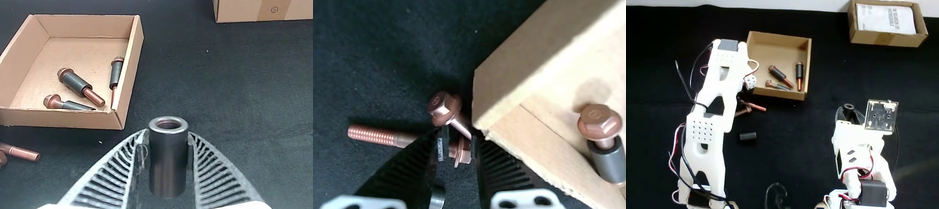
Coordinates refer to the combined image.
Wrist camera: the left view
Q: how wide would u say the upright dark sleeve near (167, 158) is
A) 35mm B) 123mm C) 19mm D) 66mm
A: C
Q: If you measured the upright dark sleeve near (167, 158) with a tape, what would you get along its longest side?
A) 430mm B) 197mm C) 90mm D) 41mm
A: D
